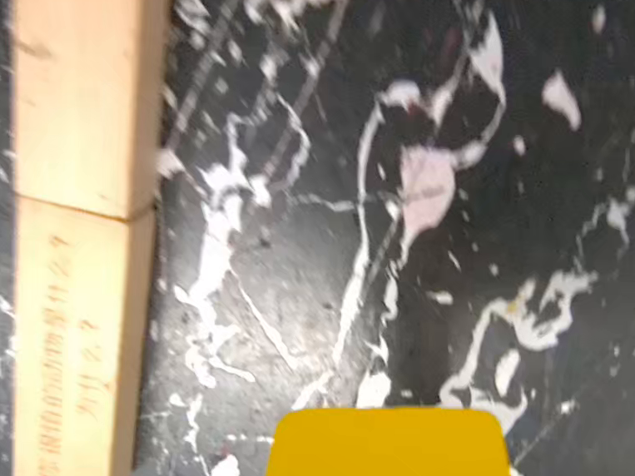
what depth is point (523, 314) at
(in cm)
Estimated at 13.3 cm.
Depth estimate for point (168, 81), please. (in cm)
It's 13.5 cm away.
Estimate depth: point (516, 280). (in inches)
I'd say 5.2 in.
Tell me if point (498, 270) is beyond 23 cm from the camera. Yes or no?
no
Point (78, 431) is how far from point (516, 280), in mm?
Roughly 113 mm in a straight line.
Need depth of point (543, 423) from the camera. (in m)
Roughly 0.140 m from the viewpoint.
